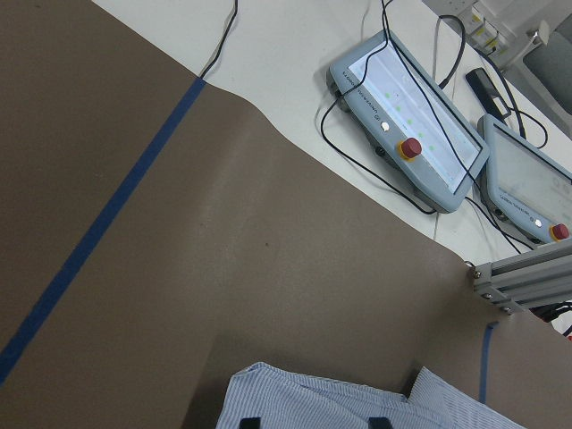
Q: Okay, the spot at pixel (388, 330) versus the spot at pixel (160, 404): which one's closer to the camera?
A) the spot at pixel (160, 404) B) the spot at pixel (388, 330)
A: A
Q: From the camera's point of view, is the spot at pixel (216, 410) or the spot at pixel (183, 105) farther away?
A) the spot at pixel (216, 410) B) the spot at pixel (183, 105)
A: B
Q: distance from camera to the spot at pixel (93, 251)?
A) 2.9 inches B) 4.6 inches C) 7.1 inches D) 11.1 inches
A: D
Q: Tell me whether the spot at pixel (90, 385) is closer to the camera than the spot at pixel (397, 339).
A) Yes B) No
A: A
